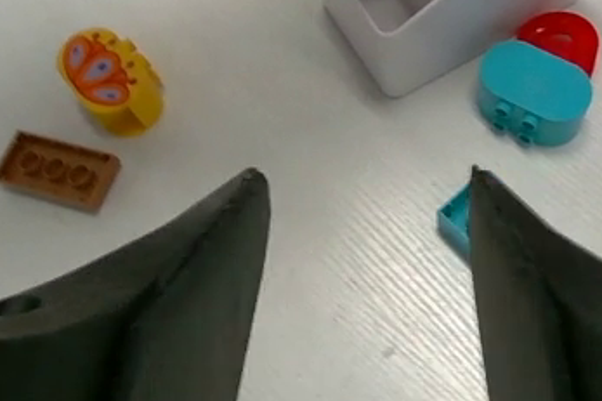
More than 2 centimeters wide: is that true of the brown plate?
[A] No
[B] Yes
B
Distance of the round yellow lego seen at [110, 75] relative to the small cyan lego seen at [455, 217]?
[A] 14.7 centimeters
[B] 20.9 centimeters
B
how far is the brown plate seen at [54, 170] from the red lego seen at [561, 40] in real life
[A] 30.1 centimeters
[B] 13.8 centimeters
A
